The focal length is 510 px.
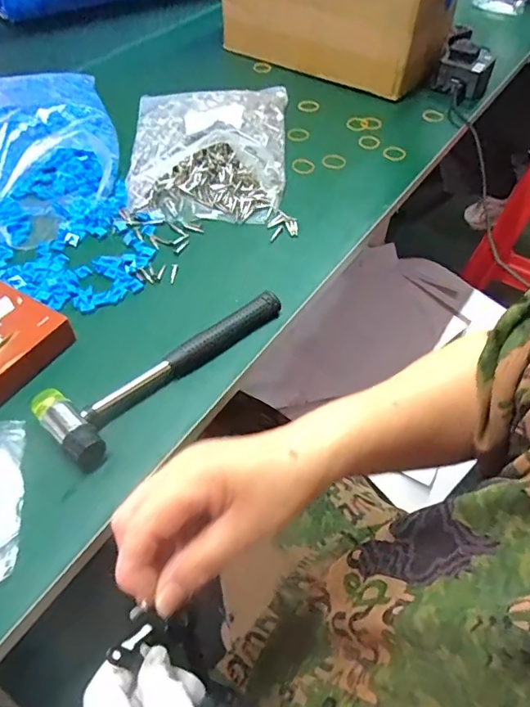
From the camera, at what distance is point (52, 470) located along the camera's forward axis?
0.410 meters

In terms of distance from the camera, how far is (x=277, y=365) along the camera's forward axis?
3.282 feet

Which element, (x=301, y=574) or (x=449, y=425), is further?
(x=301, y=574)

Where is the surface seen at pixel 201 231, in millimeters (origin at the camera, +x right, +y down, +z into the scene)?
(-75, -143, 601)

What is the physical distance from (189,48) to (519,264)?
1067mm

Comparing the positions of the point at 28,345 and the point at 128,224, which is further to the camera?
the point at 128,224

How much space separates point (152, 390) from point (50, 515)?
12.6 cm

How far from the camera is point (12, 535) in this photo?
0.377m

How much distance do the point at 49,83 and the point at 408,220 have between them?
1.247 m

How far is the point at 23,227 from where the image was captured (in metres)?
0.598

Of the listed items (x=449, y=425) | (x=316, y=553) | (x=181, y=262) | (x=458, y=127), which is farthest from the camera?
(x=458, y=127)

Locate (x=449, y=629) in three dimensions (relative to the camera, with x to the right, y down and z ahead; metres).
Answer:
(0.079, 0.119, 0.219)

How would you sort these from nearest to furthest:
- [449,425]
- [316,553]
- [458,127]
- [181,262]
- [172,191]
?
[449,425] < [316,553] < [181,262] < [172,191] < [458,127]

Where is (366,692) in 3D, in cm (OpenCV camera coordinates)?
(5.1, 17.0, 25.5)

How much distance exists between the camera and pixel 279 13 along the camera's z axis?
0.836 m

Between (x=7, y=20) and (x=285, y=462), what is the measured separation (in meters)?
1.152

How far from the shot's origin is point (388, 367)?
40.62 inches

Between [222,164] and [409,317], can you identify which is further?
[409,317]

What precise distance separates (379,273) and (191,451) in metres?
0.948

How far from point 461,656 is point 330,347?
832 millimetres

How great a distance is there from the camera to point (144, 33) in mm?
1038

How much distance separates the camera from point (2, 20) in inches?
40.25

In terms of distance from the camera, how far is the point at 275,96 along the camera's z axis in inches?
30.22
